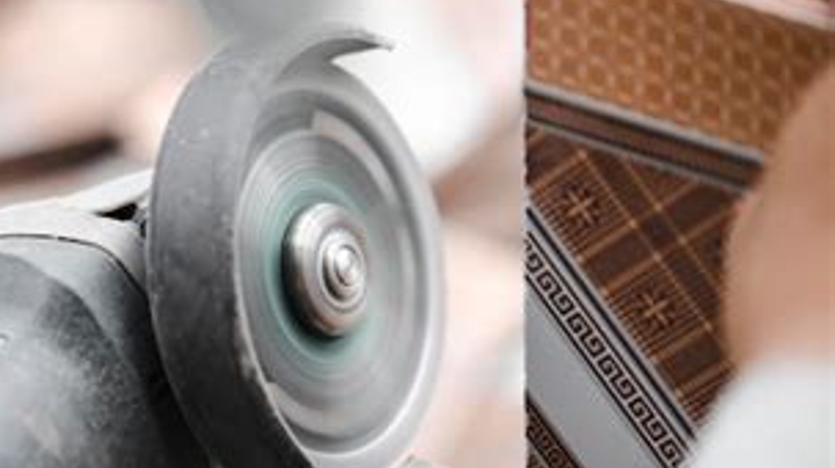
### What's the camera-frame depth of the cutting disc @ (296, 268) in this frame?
70.8 cm

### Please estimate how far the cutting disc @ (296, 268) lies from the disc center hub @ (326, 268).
1.3 cm

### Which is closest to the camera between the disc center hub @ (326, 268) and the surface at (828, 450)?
the surface at (828, 450)

